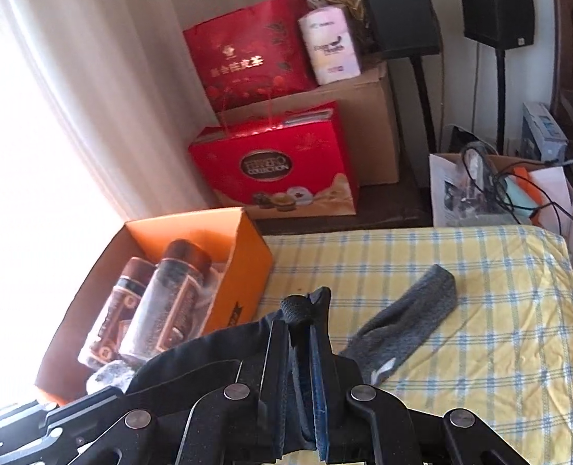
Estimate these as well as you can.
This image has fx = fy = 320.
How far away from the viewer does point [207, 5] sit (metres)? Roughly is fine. 0.65 metres from the camera.
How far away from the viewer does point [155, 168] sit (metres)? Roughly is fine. 0.54 metres from the camera.
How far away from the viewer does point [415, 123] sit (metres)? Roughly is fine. 0.85 metres from the camera.
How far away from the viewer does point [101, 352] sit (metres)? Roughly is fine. 0.32 metres from the camera.
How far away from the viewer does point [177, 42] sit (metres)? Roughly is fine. 0.56 metres from the camera.
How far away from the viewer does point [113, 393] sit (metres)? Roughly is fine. 0.15 metres from the camera.
